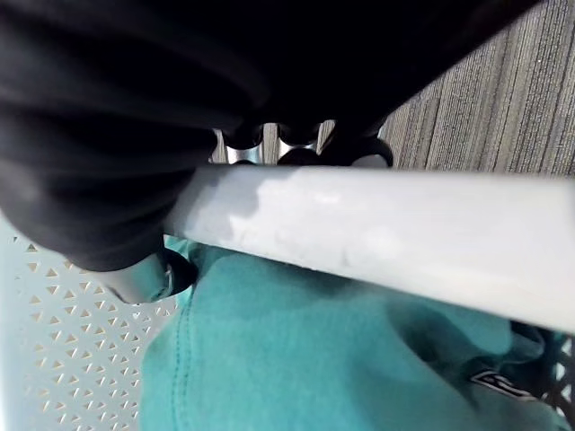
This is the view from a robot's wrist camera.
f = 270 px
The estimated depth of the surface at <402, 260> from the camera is 6.2 cm.
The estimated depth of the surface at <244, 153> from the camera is 11.2 cm.
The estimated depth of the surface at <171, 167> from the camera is 6.1 cm.
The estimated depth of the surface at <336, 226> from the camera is 6.8 cm.
